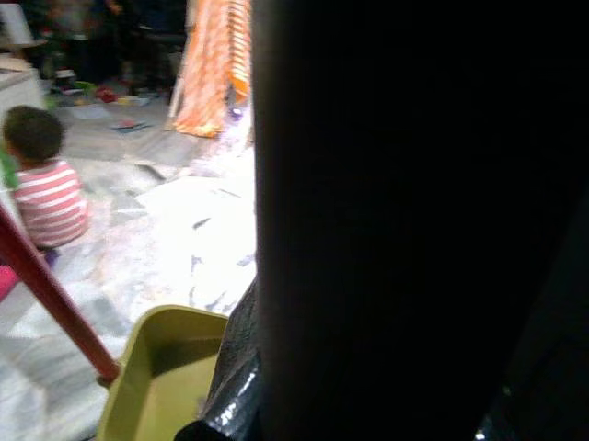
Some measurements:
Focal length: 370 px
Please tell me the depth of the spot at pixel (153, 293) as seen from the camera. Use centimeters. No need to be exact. 112
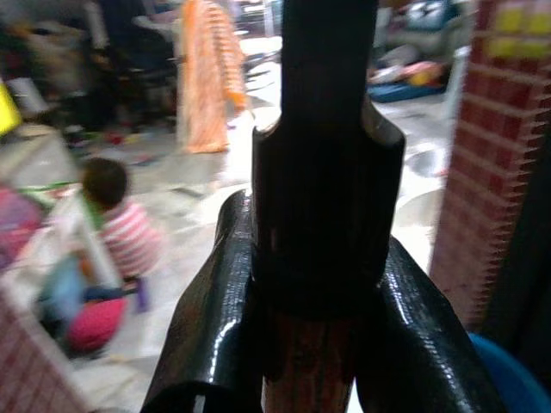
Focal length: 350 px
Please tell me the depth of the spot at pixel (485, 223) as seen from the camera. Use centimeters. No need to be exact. 64
